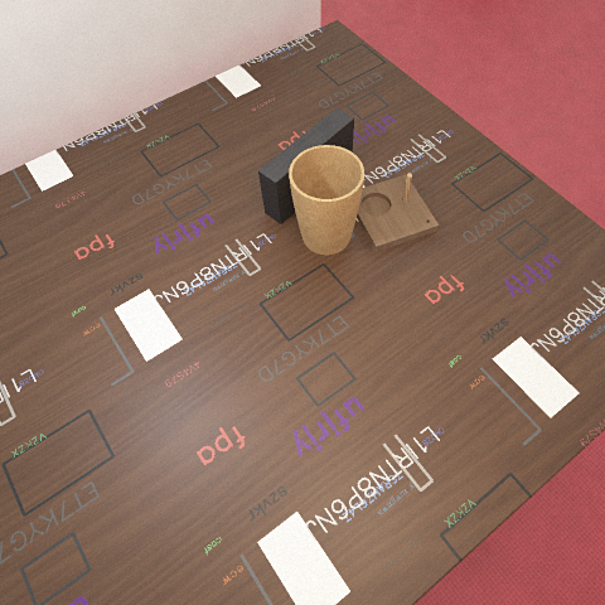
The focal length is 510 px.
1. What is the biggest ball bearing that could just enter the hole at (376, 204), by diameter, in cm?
4.5
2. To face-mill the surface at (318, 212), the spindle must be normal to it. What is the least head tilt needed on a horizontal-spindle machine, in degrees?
3
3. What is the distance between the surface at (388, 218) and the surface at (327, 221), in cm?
13.5
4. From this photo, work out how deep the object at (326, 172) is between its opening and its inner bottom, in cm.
12.6
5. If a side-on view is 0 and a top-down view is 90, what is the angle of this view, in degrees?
61
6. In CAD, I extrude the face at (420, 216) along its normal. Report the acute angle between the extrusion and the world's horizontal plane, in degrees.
89
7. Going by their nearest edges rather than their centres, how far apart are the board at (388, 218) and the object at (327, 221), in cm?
1.6
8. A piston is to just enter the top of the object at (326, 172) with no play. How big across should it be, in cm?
8.7
